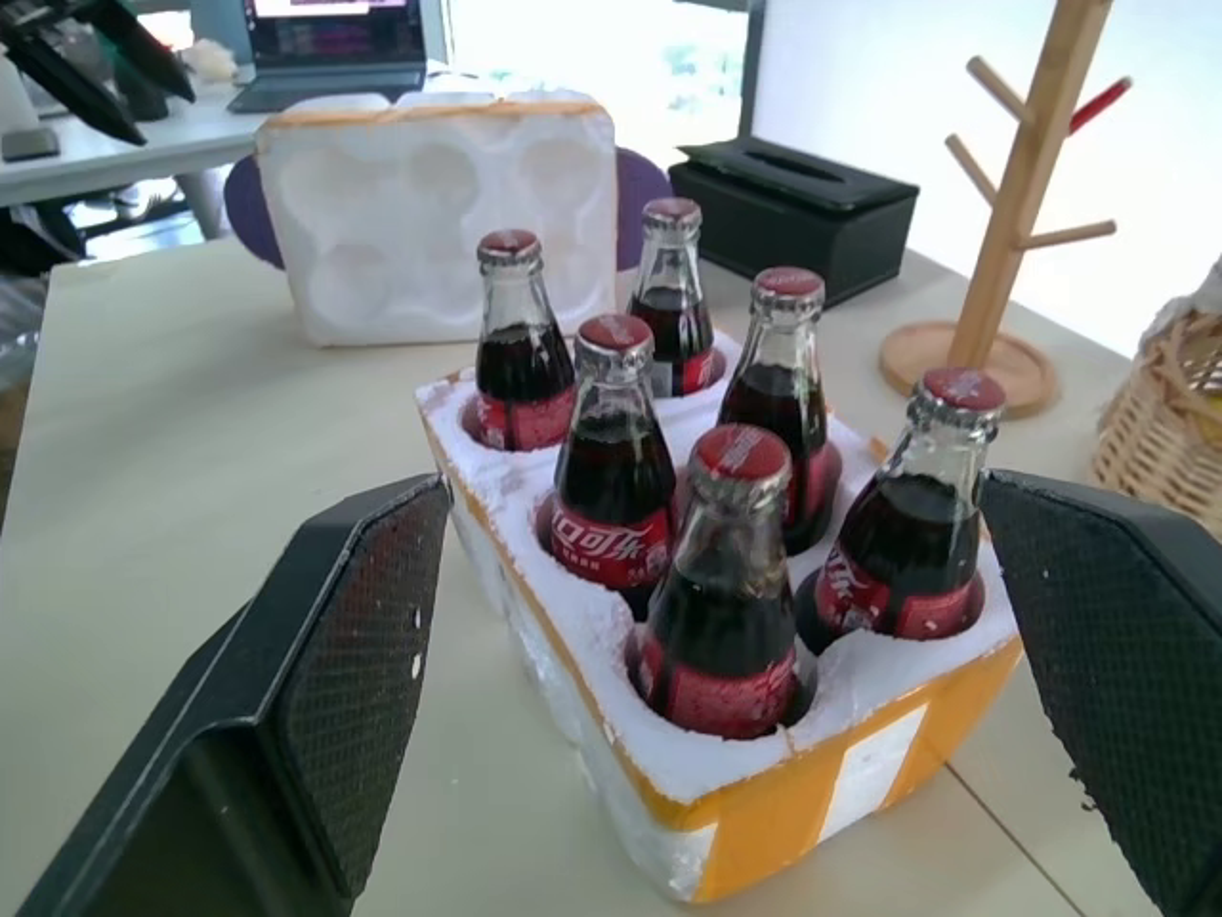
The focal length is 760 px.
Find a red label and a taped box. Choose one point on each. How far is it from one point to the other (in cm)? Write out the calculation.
Red label: pixel (732, 707), depth ≈ 22.7 cm
Taped box: pixel (715, 812), depth ≈ 21.6 cm
Offset across the image ≈ 2.7 cm
Depth offset = 22.7 - 21.6 = 1.1 cm
Straight-line distance = sqrt(offset across the image^2 + depth offset^2) = sqrt(2.7^2 + 1.1^2) = 2.9 cm
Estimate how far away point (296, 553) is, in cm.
7.3
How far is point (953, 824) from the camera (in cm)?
30.5
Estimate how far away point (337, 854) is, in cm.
6.6
